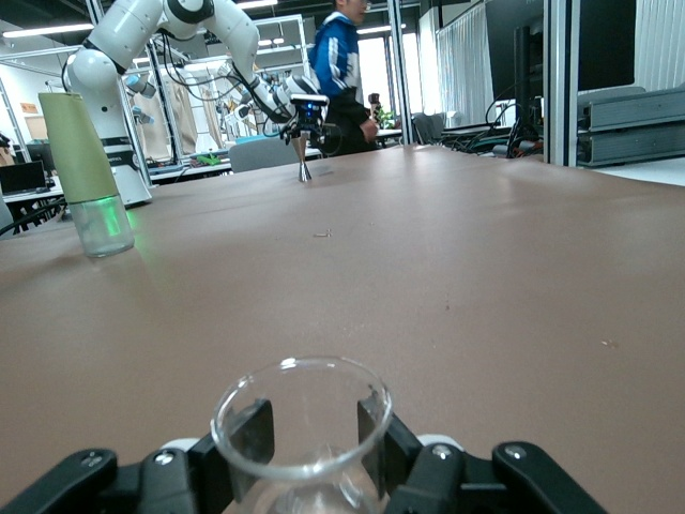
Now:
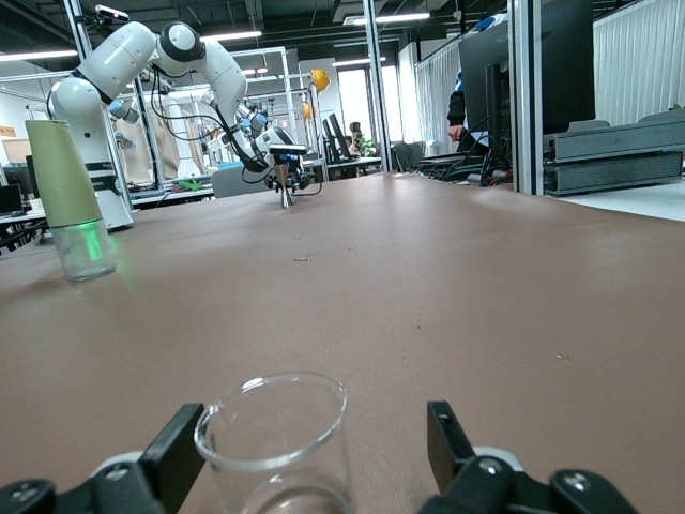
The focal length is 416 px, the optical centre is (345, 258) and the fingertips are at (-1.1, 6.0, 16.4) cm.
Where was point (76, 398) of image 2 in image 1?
[96, 379]
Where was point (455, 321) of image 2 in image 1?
[487, 302]
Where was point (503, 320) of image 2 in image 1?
[539, 302]
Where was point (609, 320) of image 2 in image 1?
[659, 303]
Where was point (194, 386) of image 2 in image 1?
[213, 368]
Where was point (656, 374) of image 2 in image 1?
out of view
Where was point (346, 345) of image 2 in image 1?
[370, 327]
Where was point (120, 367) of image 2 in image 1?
[138, 347]
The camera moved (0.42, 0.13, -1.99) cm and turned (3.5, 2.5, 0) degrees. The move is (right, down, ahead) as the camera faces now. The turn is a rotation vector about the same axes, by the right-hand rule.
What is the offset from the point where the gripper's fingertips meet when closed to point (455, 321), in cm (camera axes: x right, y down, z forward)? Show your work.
In image 1: (487, 302)
Lens distortion: small
With the camera's turn undone = (487, 302) rotated by (-3.5, -2.5, 0) degrees = (468, 327)
Parallax in x = 468 - 455 = 13 px
Pixels from centre = 468 - 345 = 123 px
Depth = (focal length × move right - pixels from centre × move ahead) / parallax = (416 × 0.42 - 123 × (-1.99)) / 13 = (174.72 - (-244.77)) / 13 = 419.49 / 13 = 32.3 cm
Right of the camera = (x - centre x) × depth / focal length = (455 - 345) × 32.3 / 416 = 8.5 cm
Down from the camera = (y - centre y) × depth / focal length = (321 - 258) × 32.3 / 416 = 4.9 cm
Offset = (right, down, depth) - fingertips = (8.5, 4.9, 32.3) - (-1.1, 6.0, 16.4) = (9.6, -1.1, 15.9) cm
Is that point where the fingertips would close? no
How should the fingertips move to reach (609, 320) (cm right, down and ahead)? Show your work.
In image 1: (659, 303)
Lens distortion: small
With the camera's turn undone = (659, 303) rotated by (-3.5, -2.5, 0) degrees = (634, 327)
Parallax in x = 634 - 609 = 25 px
Pixels from centre = 634 - 345 = 289 px
Depth = (focal length × move right - pixels from centre × move ahead) / parallax = (416 × 0.42 - 289 × (-1.99)) / 25 = (174.72 - (-575.11)) / 25 = 749.83 / 25 = 30.0 cm
Right of the camera ≈ 19.3 cm
Down from the camera ≈ 4.5 cm
Offset = (right, down, depth) - fingertips = (19.3, 4.5, 30.0) - (-1.1, 6.0, 16.4) = (20.4, -1.5, 13.6) cm
Is that point where the fingertips would close? no
